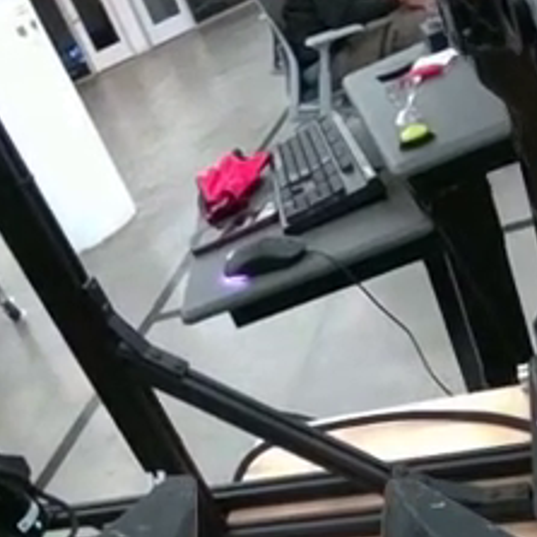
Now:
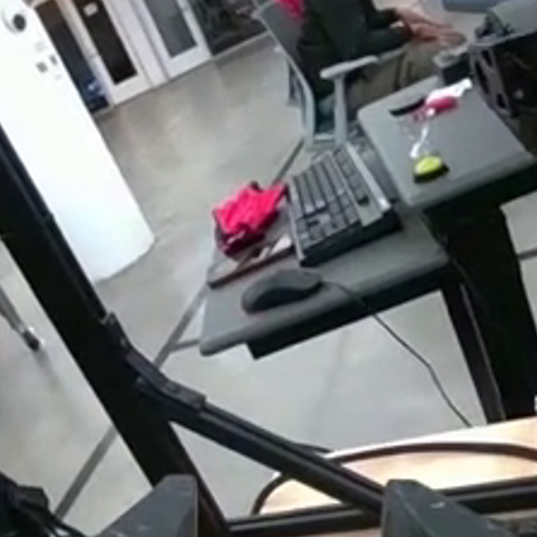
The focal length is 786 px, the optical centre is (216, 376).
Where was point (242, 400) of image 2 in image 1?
[225, 368]
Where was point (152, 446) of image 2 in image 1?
[135, 413]
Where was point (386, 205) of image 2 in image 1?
[371, 174]
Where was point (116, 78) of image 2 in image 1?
[98, 44]
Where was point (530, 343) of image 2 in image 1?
[513, 313]
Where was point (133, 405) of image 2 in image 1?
[116, 372]
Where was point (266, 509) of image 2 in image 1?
[248, 476]
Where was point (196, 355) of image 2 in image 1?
[178, 324]
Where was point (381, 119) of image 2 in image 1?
[367, 86]
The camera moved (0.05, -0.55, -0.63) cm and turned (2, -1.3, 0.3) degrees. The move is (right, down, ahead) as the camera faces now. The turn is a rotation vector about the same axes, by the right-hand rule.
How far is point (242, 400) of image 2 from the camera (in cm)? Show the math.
Match in image 1: (225, 368)
Lens distortion: small
Without the rotation = (225, 368) rotated by (-2, 1.3, -0.3) degrees = (243, 395)
Parallax in y = 395 - 400 = -5 px, too small to triangulate
Estimated depth ≈ 280.7 cm
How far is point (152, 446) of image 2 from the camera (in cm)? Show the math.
Match in image 1: (135, 413)
Lens distortion: small
Without the rotation = (135, 413) rotated by (-2, 1.3, -0.3) degrees = (153, 441)
Parallax in y = 441 - 446 = -5 px, too small to triangulate
Estimated depth ≈ 68.0 cm
